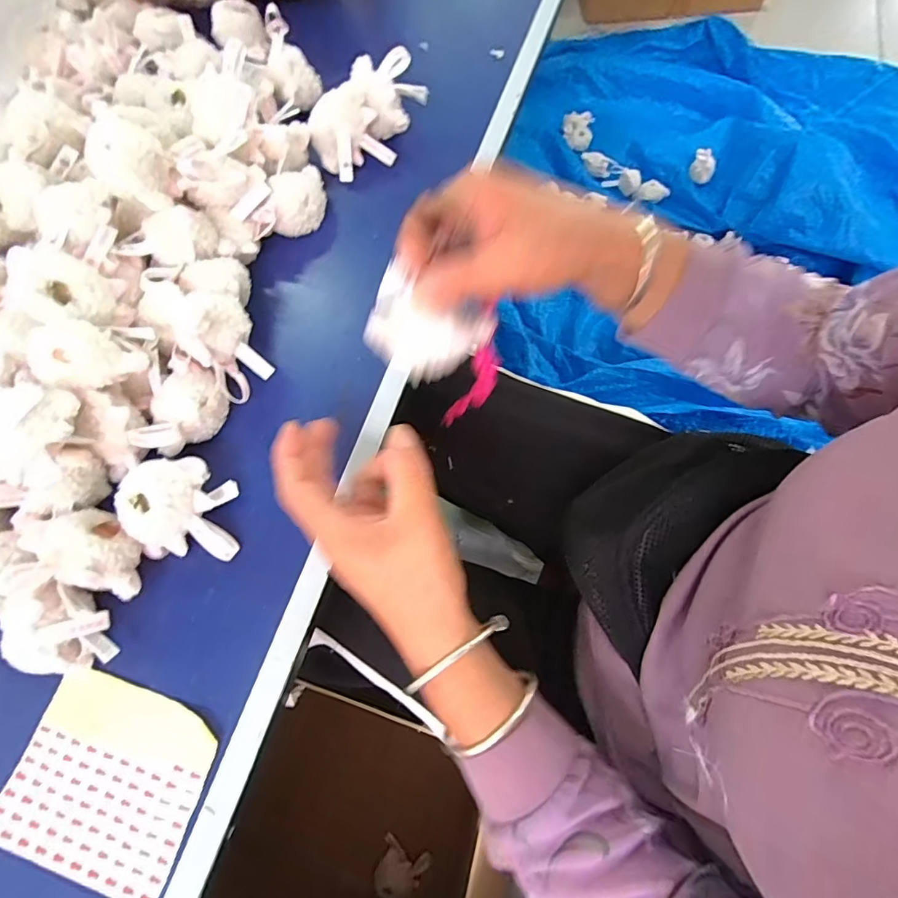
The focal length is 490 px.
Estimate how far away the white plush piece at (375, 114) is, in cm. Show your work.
Edge pixels: (411, 57), (318, 157)
Real size ≈ 12.8 cm
Apparent size = √((411 − 318)² + (157 − 57)²) = 137 px
Depth = focal length × real size / apparent size = 490 × 12.8 / 137 = 45.8 cm
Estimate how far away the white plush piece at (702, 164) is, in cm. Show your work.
Edge pixels: (702, 148), (702, 185)
Real size ≈ 8.1 cm
Apparent size = 185 − 148 = 37 px
Depth = focal length × real size / apparent size = 490 × 8.1 / 37 = 107.3 cm
